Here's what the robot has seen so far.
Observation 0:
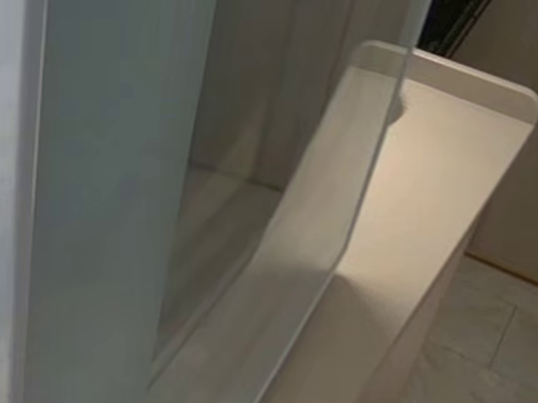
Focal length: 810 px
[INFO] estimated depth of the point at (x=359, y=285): 21.6 inches
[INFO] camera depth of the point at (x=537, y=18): 78.7 inches
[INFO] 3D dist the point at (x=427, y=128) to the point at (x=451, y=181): 3.9 inches
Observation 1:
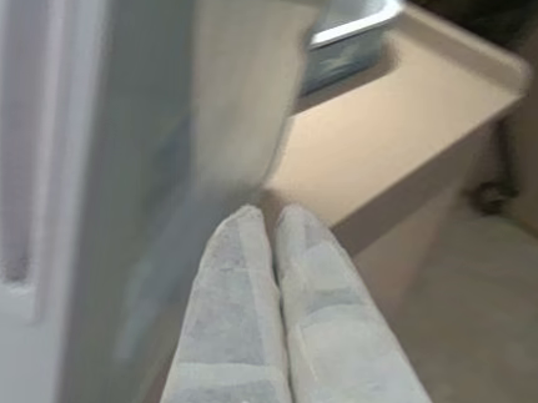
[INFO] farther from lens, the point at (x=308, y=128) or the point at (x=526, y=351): the point at (x=526, y=351)
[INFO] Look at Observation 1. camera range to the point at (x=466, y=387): 72.9 inches
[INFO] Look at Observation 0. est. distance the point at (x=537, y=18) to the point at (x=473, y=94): 49.3 inches
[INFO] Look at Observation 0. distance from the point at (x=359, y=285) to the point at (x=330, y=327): 2.3 inches
